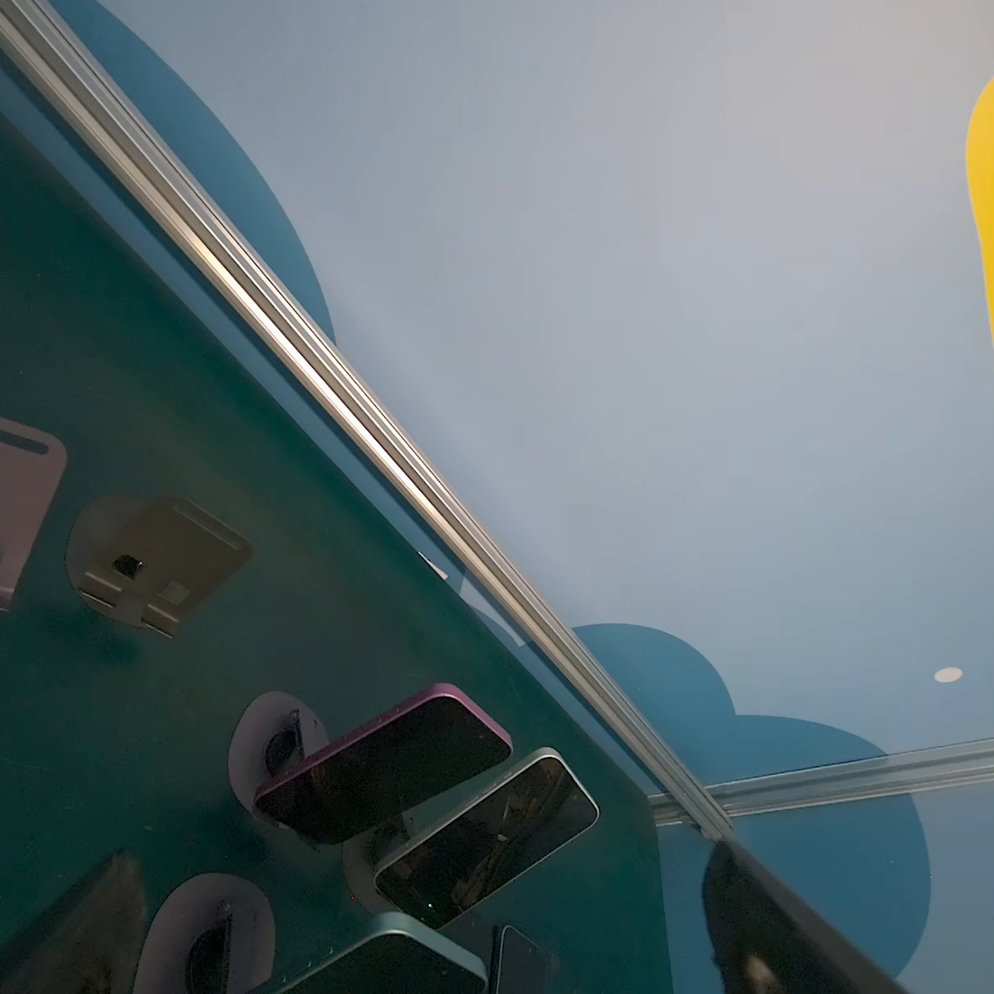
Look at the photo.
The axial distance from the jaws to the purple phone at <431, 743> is 16.1 cm.
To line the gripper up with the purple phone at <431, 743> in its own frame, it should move 0.7 cm right and 12.9 cm down.
